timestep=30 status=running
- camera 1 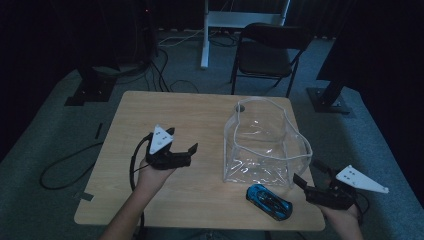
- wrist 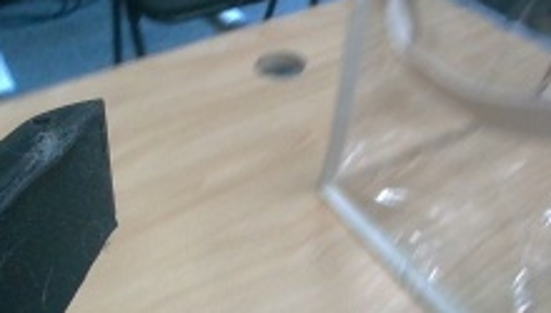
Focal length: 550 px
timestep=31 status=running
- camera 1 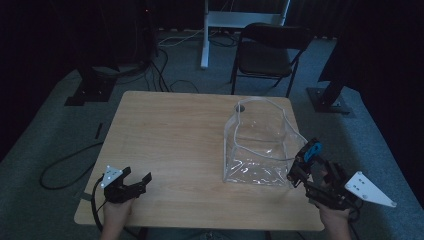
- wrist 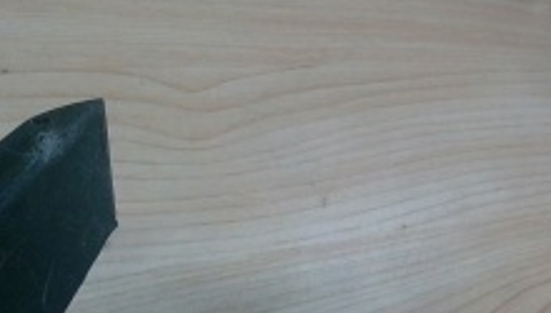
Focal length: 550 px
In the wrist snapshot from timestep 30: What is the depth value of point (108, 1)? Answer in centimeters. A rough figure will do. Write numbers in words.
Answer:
Two hundred centimetres
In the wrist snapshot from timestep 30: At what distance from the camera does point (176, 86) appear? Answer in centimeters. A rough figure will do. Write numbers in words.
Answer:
Fifty-one centimetres
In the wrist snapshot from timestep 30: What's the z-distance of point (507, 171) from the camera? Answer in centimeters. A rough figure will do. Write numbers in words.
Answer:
Forty-one centimetres
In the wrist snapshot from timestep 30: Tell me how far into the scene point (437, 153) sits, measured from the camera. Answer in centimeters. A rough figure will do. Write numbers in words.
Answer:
Forty-three centimetres
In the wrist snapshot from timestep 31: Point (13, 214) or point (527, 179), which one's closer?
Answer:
Point (13, 214)
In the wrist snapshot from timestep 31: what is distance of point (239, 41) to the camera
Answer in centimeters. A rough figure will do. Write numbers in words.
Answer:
Twenty-four centimetres
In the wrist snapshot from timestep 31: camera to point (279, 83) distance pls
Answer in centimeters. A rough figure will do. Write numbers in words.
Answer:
Twenty-three centimetres
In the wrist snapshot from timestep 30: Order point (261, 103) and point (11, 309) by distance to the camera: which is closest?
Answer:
Point (11, 309)
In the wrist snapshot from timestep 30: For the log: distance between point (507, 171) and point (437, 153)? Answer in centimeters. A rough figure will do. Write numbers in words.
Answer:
Five centimetres
